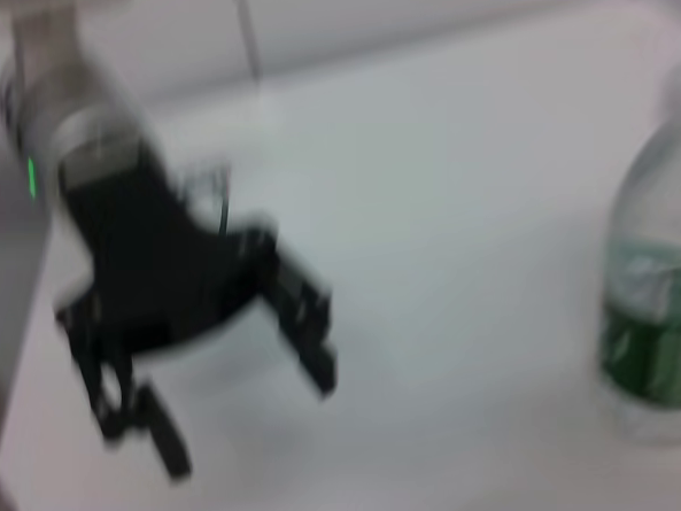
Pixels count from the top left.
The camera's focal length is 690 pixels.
Query: Depth to pixel (206,368), please. A rough figure will do.
Result: The camera is 17 inches from pixel (206,368).
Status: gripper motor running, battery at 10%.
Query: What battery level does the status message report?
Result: The battery level is reported as 10%.
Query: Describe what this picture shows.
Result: A robot arm with a black two-fingered gripper is over a white surface, with a clear and green bottle partly visible at the right.
Query: Need to know how much deeper pixel (563,434) is than the bottle seen at (658,322). A rough figure will do.
Result: 3 inches behind.
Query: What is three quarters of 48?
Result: Thirty-six
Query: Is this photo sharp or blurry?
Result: The photo is blurry throughout.
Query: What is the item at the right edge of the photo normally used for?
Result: Holding a drink
